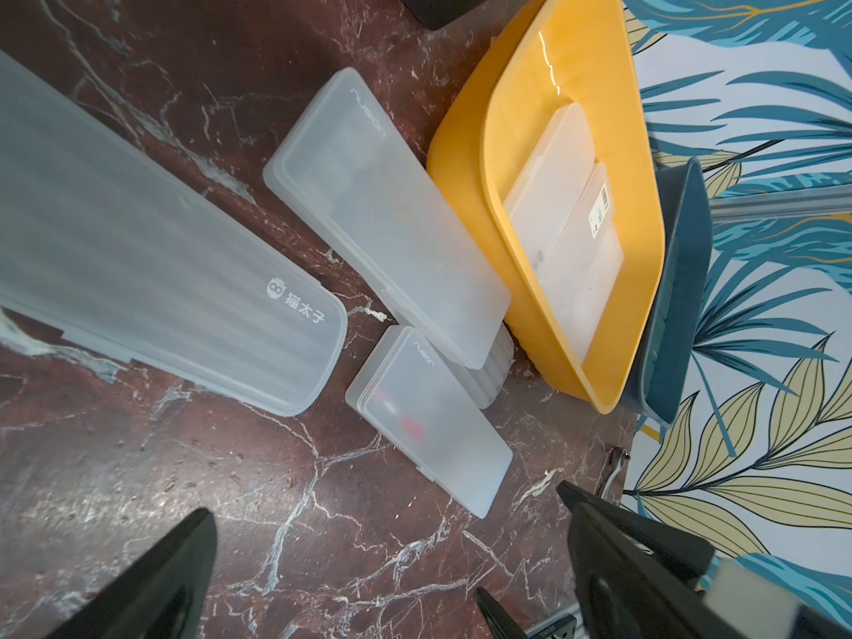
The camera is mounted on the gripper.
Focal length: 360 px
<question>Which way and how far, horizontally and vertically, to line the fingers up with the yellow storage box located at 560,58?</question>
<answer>Right by 16.8 centimeters / up by 14.3 centimeters.</answer>
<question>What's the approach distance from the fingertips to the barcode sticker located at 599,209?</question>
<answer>36.1 centimeters.</answer>
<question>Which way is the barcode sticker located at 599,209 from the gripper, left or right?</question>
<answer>Right.</answer>
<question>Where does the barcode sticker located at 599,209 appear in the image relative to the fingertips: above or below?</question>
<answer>Above.</answer>
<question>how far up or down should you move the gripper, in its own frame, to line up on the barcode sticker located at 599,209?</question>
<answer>Up by 0.6 centimeters.</answer>
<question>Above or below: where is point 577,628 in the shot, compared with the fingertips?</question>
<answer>Below.</answer>
